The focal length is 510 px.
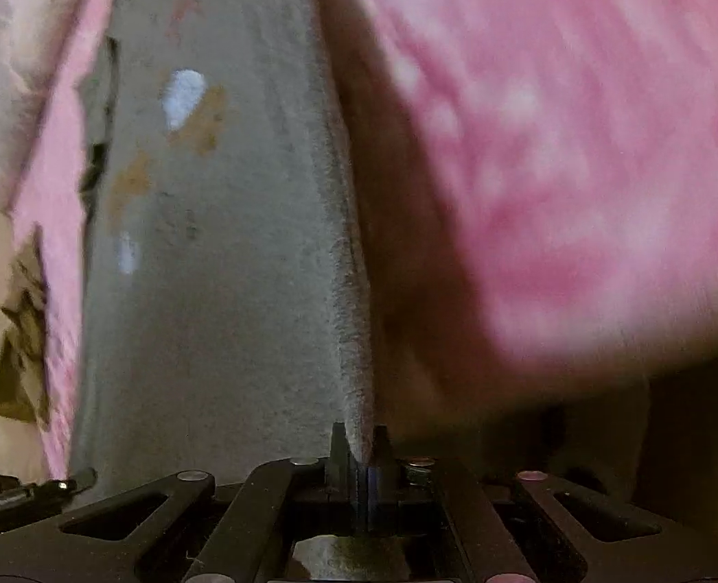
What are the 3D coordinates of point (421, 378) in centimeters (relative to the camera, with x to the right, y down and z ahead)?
(2.4, 3.3, 19.3)

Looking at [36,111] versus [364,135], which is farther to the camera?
[36,111]

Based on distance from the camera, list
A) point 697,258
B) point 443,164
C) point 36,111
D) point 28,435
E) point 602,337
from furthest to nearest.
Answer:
1. point 28,435
2. point 36,111
3. point 443,164
4. point 602,337
5. point 697,258

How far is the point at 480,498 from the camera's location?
0.08 m

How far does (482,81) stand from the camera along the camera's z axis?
0.18 m

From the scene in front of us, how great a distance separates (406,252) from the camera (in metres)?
0.20

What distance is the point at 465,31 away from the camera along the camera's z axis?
18.1cm

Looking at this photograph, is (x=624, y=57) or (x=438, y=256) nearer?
(x=624, y=57)

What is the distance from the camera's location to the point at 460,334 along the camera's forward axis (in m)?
0.18

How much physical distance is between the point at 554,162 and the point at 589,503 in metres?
0.12

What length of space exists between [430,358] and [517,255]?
0.05 m

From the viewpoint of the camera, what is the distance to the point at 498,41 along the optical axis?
6.77 inches

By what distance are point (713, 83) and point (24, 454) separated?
152.1 cm

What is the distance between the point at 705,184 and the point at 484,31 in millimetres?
101

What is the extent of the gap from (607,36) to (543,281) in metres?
0.09

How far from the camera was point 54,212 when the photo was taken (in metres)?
0.78

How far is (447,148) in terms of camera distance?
0.18 metres

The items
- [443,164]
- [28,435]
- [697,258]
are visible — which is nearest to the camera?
[697,258]

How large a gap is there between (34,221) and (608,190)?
1.12 m

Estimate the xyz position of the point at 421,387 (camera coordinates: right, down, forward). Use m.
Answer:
(0.024, 0.036, 0.193)

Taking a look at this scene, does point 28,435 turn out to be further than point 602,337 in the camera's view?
Yes

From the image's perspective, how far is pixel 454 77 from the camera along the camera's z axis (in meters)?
0.18

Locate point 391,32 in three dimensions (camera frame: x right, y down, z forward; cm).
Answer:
(1.4, -11.3, 20.3)
